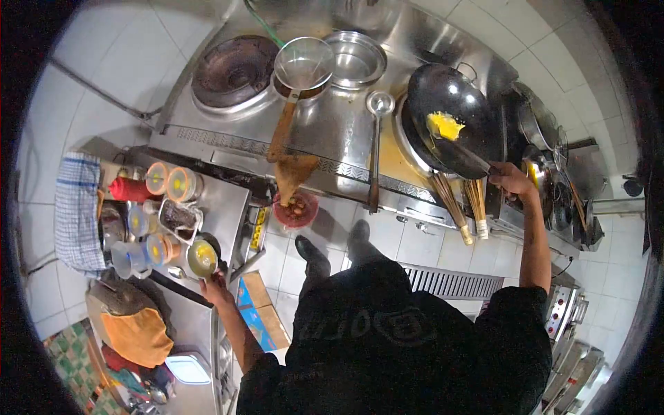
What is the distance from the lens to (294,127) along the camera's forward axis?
2.575 ft

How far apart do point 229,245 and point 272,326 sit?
3.267 feet

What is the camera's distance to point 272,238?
136.5 cm

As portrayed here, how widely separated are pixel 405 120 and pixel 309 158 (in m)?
0.400

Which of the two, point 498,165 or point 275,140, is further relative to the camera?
point 275,140

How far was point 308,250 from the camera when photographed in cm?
134.9

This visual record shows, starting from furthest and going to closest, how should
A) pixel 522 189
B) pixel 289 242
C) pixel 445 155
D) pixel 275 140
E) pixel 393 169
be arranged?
pixel 289 242 > pixel 393 169 > pixel 445 155 > pixel 275 140 > pixel 522 189

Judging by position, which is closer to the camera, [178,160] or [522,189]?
[522,189]

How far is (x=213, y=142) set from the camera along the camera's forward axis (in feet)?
2.177

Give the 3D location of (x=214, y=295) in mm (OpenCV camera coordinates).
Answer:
(-343, 236, 474)

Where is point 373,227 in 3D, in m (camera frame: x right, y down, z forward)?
(0.229, 0.128, 1.438)

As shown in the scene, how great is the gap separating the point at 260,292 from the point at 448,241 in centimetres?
146.7

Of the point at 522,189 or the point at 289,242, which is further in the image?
the point at 289,242

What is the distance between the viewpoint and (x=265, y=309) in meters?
1.305

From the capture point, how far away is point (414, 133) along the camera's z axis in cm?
74.9

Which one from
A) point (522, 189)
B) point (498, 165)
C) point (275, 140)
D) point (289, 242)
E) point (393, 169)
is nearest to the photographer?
point (522, 189)

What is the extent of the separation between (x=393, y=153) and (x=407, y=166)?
72mm

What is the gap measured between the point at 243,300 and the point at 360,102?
1367mm

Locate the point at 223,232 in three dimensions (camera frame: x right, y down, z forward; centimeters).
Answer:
(-35.5, 7.3, 58.1)

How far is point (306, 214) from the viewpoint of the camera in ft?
4.021

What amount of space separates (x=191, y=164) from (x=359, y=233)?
1021mm

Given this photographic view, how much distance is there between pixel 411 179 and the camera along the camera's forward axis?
0.783m

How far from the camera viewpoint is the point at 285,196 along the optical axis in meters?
0.685
